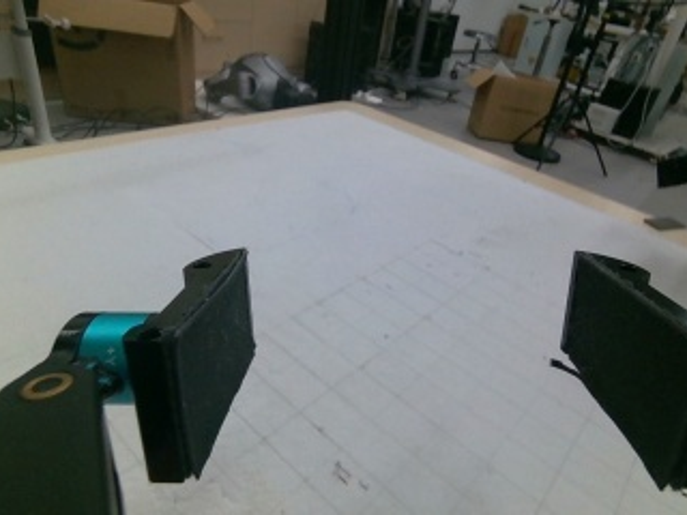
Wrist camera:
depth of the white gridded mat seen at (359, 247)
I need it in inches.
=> Approximately 12.6 in.
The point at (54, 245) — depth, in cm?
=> Approximately 27.9 cm.
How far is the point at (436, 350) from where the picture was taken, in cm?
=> Approximately 24.5 cm.
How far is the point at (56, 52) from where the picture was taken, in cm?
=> Approximately 199.0 cm.
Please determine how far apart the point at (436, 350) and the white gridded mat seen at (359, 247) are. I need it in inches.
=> Approximately 4.0 in.
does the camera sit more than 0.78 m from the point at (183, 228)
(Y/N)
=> N.
